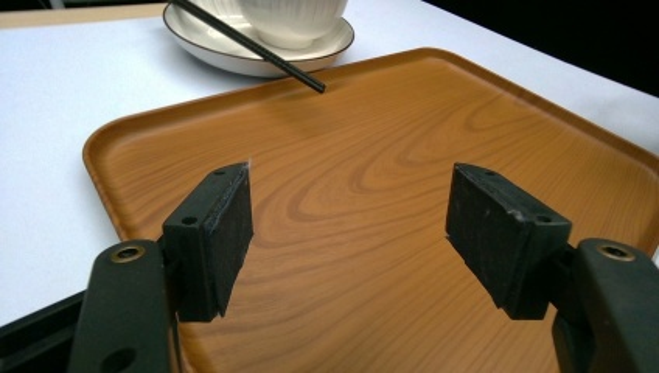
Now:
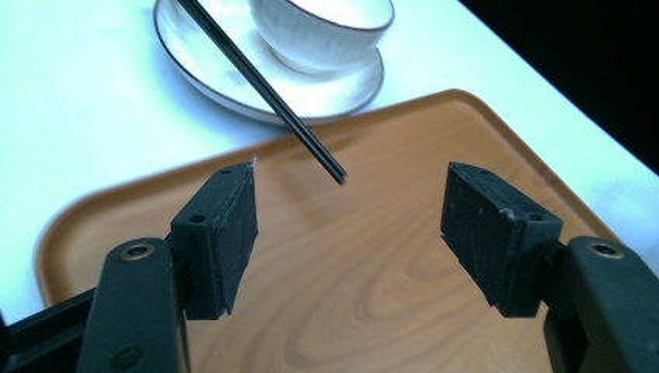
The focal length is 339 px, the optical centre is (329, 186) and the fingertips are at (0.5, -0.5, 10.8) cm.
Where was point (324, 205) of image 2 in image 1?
[314, 125]
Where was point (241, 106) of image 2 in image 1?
[233, 58]
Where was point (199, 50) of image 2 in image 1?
[196, 31]
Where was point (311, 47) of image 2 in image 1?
[285, 17]
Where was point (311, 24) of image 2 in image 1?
out of view
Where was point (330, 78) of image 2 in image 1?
[311, 49]
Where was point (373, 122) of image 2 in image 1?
[353, 73]
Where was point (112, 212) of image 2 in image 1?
[136, 134]
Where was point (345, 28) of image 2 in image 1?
out of view
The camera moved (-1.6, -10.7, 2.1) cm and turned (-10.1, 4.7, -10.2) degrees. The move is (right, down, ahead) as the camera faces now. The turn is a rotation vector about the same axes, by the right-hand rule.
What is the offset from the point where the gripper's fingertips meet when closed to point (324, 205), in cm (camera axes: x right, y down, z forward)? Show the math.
Match in image 1: (314, 125)
Lens distortion: small
Corrected for the turn = (314, 125) rotated by (10.1, -4.7, 10.2) degrees = (302, 56)
Disparity in y = 56 - 205 = -149 px
Pixels from centre = 56 - 186 = -130 px
Depth = (focal length * move down - pixels from centre * move ahead) / disparity = (339 * (-10.7) - (-130) * 2.1) / (-149) = (-3627.3 - (-273)) / (-149) = -3354.3 / (-149) = 22.5 cm
Right of the camera = (x - centre x) * depth / focal length = (324 - 329) * 22.5 / 339 = -0.3 cm
Down from the camera = (y - centre y) * depth / focal length = (205 - 186) * 22.5 / 339 = 1.3 cm
From the fingertips = (right, down, depth) - fingertips = (-0.3, 1.3, 22.5) - (0.5, -0.5, 10.8) = (-0.8, 1.8, 11.7) cm
Between the fingers? no
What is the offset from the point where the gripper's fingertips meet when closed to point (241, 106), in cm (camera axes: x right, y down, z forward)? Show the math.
Match in image 1: (233, 58)
Lens distortion: small
Corrected for the turn = (233, 58) rotated by (10.1, -4.7, 10.2) degrees = (225, -40)
Disparity in y = -40 - 106 = -146 px
Pixels from centre = -40 - 186 = -226 px
Depth = (focal length * move down - pixels from centre * move ahead) / disparity = (339 * (-10.7) - (-226) * 2.1) / (-146) = (-3627.3 - (-474.6)) / (-146) = -3152.7 / (-146) = 21.6 cm
Right of the camera = (x - centre x) * depth / focal length = (241 - 329) * 21.6 / 339 = -5.6 cm
Down from the camera = (y - centre y) * depth / focal length = (106 - 186) * 21.6 / 339 = -5.1 cm
From the fingertips = (right, down, depth) - fingertips = (-5.6, -5.1, 21.6) - (0.5, -0.5, 10.8) = (-6.1, -4.6, 10.8) cm
Between the fingers? no
